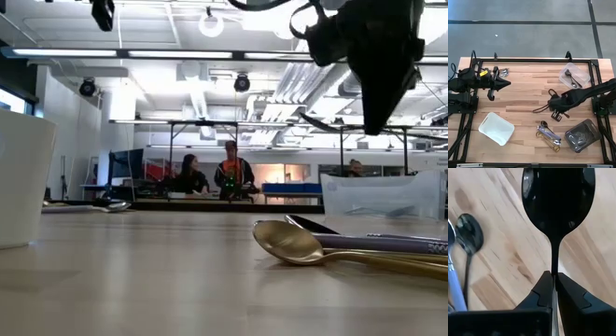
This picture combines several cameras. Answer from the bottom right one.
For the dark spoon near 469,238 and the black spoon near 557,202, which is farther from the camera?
The dark spoon.
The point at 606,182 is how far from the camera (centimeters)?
19 cm.
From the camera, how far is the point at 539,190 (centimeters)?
9 cm.
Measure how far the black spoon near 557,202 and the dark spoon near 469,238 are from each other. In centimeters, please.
16 cm.
